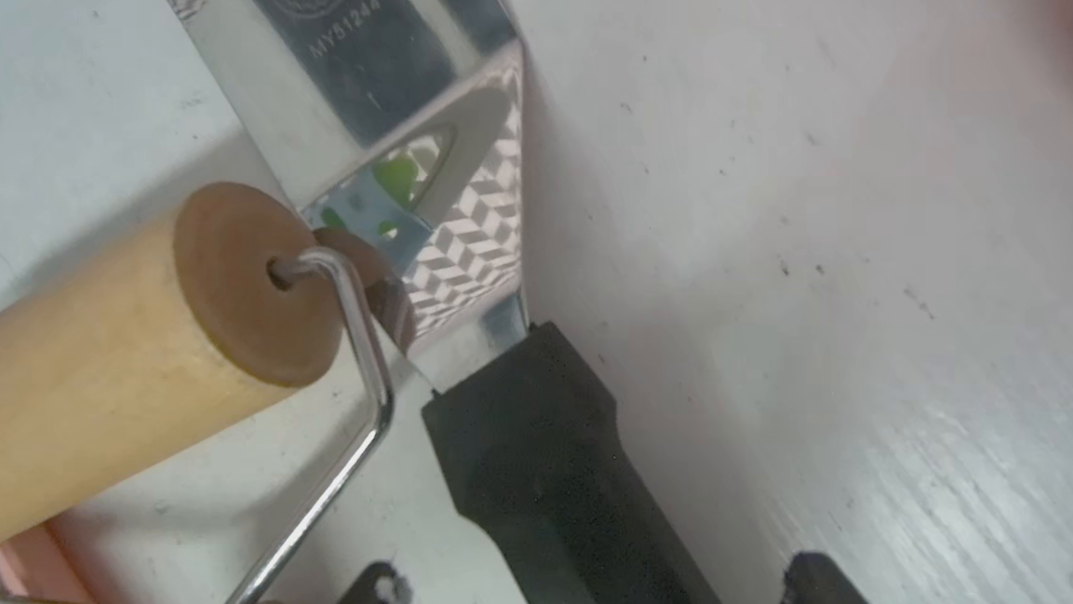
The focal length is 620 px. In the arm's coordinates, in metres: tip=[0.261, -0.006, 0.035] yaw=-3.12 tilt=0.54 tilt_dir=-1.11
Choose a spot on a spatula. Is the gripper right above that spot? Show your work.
Spatula: at (544, 462)
Going straight down, the gripper lands at: (579, 567)
Gap right in the picture ≈ -0.006 m
Gap up in the picture ≈ 0.014 m
Picture right, in the arm's axes = (cos(yaw), sin(yaw)) = (cos(-3.12), sin(-3.12)) = (-1.000, -0.022)
Picture up, in the arm's axes = (-sin(yaw), cos(yaw)) = (0.022, -1.000)
Move = gap right × picture right + gap up × picture up = -0.006 × (-1.000, -0.022) + 0.014 × (0.022, -1.000) = (0.006, -0.014) m
New position = tip + move = (0.261, -0.006) + (0.006, -0.014) = (0.267, -0.020) m
Length of the move = √(0.006² + (-0.014)²) = 0.015 m
Lined up (within 0.02 m)? 0.015 < 0.02, so yes
